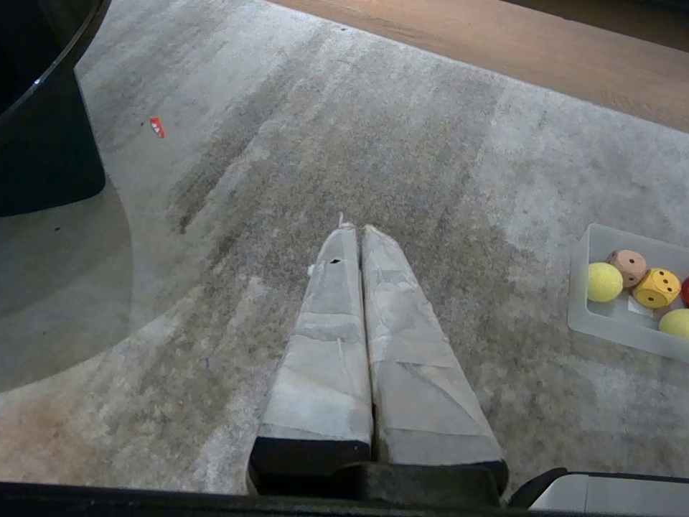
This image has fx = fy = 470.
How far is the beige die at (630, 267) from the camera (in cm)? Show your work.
True size ≈ 5.9 cm
Edges: (620, 250), (639, 282)
Size in the image = √((639 − 620)² + (282 − 250)²) = 37 px
Distance = focal length × true size / size in the image = 470 × 5.9 / 37 = 74.9 cm
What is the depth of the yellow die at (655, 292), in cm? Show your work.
True size ≈ 6.7 cm
Edges: (643, 307), (671, 273)
Size in the image = √((671 − 643)² + (307 − 273)²) = 44 px
Distance = focal length × true size / size in the image = 470 × 6.7 / 44 = 71.6 cm
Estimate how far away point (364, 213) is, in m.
0.861
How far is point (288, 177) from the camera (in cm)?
90.3
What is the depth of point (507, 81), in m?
1.060
